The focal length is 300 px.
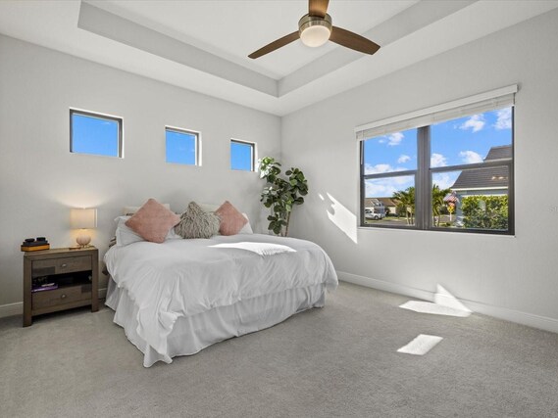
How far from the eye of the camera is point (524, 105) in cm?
292

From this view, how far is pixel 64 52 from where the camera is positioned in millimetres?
3414

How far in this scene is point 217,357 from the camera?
223cm

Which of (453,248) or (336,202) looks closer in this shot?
(453,248)

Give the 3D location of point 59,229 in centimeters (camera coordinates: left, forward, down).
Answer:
(250, 335, 23)

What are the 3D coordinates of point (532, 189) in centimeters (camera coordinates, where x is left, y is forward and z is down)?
(-240, 287, -19)

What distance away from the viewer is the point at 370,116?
423 cm

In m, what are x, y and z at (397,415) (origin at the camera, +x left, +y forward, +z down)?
(-0.64, 1.62, 1.11)

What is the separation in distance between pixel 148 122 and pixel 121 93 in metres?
0.47

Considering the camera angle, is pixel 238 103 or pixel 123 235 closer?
pixel 123 235

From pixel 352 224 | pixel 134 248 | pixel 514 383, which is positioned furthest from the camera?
pixel 352 224

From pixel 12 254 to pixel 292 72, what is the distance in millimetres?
4188

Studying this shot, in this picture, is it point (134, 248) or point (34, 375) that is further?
point (134, 248)

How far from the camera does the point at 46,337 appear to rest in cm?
252

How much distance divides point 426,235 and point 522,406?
215 centimetres

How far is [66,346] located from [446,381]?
282cm

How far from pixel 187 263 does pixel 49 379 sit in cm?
111

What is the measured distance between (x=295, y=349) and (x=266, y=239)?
1.38 meters

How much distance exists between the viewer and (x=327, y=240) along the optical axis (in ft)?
15.9

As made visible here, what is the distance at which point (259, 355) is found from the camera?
2.26 m

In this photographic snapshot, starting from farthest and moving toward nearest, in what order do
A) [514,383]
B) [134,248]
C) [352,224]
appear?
1. [352,224]
2. [134,248]
3. [514,383]

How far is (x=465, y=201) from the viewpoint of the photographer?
3.41 meters

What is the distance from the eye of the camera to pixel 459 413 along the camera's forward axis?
5.40ft
